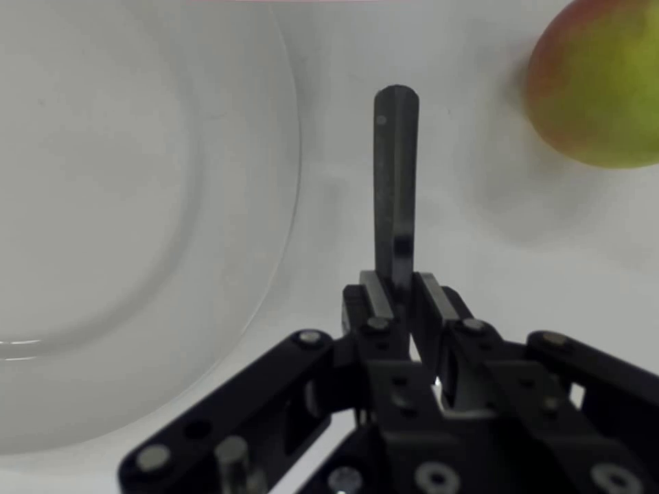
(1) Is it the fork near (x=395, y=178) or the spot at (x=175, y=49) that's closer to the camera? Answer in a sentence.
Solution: From the camera's viewpoint, the closer of the fork near (x=395, y=178) and the spot at (x=175, y=49) is the fork near (x=395, y=178).
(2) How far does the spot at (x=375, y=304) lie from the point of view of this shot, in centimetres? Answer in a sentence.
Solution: From the viewpoint of this photo, the spot at (x=375, y=304) is 14.3 cm away.
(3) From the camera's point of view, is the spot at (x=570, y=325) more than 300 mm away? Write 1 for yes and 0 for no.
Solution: 0
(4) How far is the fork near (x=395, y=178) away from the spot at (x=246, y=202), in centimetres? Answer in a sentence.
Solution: The spot at (x=246, y=202) lies at a distance from the fork near (x=395, y=178) of about 6.6 cm.
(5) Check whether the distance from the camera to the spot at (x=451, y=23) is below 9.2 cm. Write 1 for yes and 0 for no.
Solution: 0
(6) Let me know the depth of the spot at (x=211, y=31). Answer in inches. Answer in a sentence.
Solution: In camera coordinates, the spot at (x=211, y=31) has a depth of 7.3 in.
